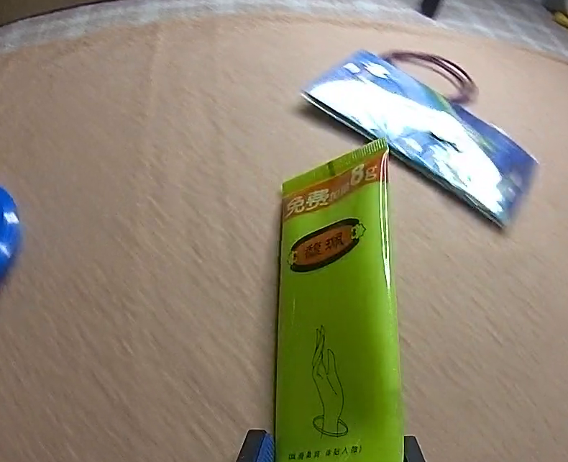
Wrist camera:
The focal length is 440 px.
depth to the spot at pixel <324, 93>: 200 millimeters
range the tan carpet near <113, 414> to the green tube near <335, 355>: 70 millimeters
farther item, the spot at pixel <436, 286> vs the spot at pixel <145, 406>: the spot at pixel <436, 286>
